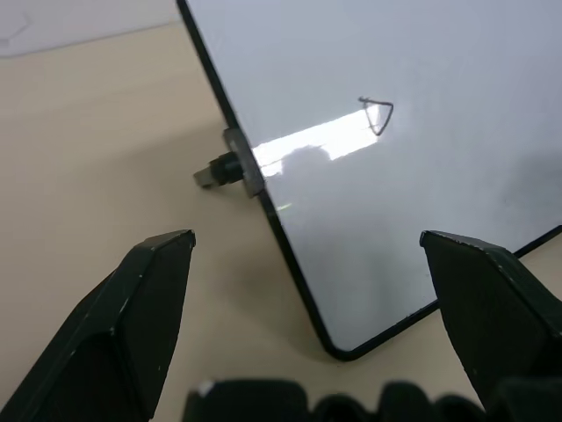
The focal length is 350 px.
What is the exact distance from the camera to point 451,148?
0.172 m

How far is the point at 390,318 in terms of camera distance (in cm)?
15.3

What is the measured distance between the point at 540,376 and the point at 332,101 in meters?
0.130

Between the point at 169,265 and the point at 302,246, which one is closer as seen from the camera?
the point at 169,265

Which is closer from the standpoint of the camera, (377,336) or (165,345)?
(165,345)

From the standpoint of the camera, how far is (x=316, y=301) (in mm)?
147

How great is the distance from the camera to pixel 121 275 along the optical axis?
69mm

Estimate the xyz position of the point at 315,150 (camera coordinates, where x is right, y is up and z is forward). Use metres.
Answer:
(0.016, 0.028, 0.157)

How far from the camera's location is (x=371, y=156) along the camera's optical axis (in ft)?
0.530

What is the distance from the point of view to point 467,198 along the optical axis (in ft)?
0.560

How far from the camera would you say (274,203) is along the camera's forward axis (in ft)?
0.490

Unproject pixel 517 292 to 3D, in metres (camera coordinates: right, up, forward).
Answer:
(0.045, -0.015, 0.066)

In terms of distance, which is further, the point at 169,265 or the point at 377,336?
the point at 377,336

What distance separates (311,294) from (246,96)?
0.090 m

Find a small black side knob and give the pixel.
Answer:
(219, 170)

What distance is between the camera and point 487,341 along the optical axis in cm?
7.3
